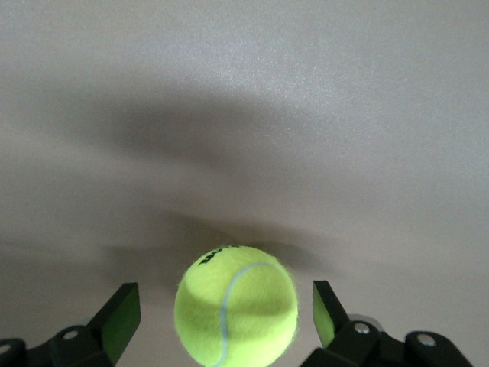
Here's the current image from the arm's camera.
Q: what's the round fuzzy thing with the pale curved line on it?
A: It's a yellow-green tennis ball.
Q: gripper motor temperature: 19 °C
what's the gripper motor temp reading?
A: 19 °C
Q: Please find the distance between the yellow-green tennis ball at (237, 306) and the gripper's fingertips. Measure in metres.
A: 0.034 m
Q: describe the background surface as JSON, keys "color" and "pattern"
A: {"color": "grey", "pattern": "plain"}
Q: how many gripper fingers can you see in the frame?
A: two
